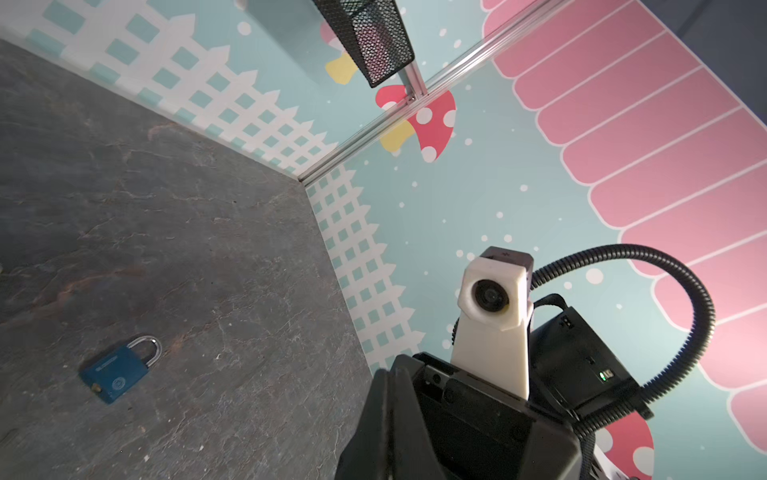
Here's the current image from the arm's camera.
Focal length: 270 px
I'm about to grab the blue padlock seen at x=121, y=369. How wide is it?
3.7 centimeters

